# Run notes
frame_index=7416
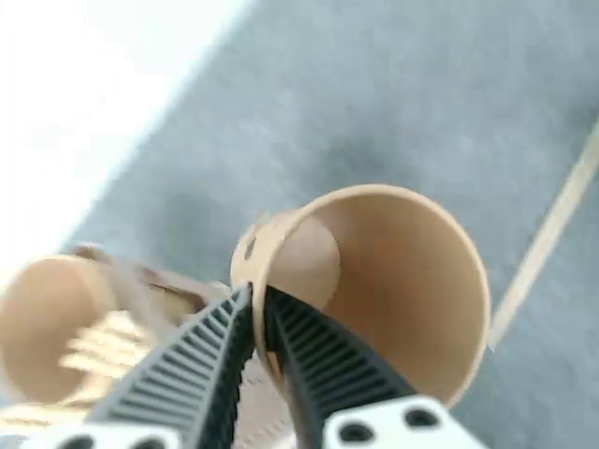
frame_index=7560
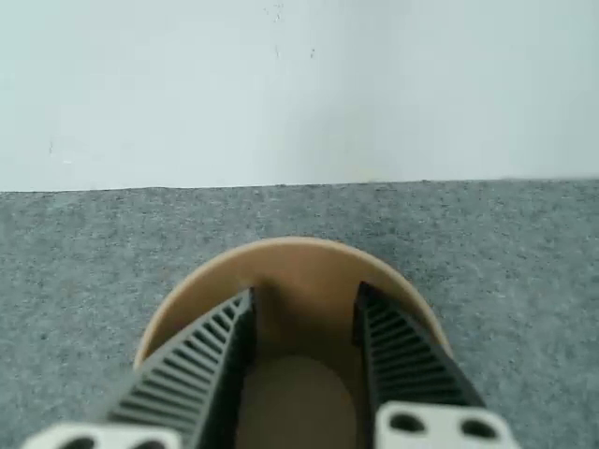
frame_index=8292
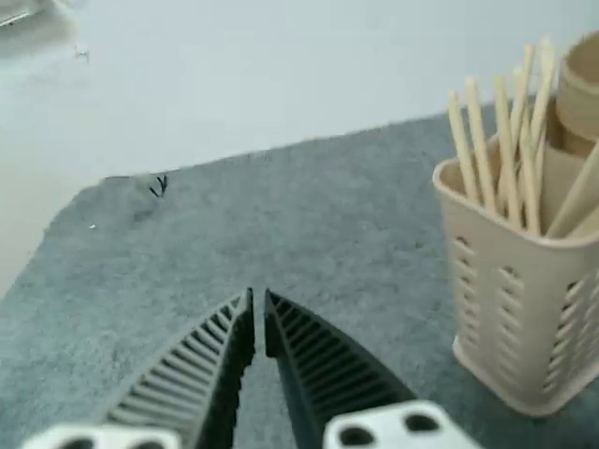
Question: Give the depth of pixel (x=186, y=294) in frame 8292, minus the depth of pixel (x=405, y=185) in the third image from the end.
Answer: 57 millimetres

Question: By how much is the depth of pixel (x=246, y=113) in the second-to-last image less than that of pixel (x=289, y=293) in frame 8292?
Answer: 74 millimetres

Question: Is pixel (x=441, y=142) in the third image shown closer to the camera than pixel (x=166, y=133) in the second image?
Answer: no

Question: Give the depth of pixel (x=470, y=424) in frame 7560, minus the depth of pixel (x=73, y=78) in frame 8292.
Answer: -449 millimetres

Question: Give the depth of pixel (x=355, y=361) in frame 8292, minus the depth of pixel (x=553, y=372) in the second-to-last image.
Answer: -132 millimetres

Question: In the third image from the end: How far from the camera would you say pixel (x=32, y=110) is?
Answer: ~359 millimetres

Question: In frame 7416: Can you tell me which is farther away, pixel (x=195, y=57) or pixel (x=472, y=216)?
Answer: pixel (x=195, y=57)

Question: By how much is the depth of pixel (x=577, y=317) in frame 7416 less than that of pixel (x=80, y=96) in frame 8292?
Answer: 266 millimetres

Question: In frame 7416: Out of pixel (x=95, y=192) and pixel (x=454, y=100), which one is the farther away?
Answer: pixel (x=95, y=192)

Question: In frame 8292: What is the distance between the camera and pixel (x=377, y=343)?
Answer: ~295 millimetres

